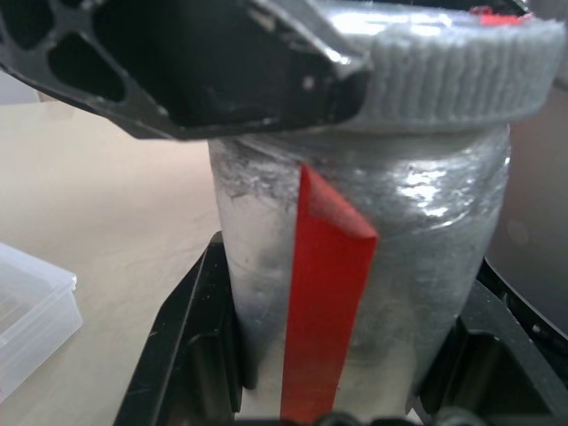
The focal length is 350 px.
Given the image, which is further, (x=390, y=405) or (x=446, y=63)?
(x=390, y=405)

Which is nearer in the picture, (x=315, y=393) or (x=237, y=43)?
(x=237, y=43)

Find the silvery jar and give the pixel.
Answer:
[417,256]

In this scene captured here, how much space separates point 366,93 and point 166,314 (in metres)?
0.049

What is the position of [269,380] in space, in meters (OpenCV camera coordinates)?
(-0.003, 0.031, 0.064)

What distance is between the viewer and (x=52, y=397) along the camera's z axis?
20.6 cm

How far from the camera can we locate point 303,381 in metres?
0.061

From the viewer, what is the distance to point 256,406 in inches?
2.76

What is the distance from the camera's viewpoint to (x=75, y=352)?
22.8cm

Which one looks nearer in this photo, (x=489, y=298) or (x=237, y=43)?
(x=237, y=43)

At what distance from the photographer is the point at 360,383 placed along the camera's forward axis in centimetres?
6.1

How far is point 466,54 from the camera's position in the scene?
0.142ft

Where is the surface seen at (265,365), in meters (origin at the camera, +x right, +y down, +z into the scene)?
(-0.004, 0.027, 0.063)

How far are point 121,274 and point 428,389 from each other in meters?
0.271

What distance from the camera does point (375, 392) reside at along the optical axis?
6.2 centimetres

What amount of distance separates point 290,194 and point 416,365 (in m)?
0.038

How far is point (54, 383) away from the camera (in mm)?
213
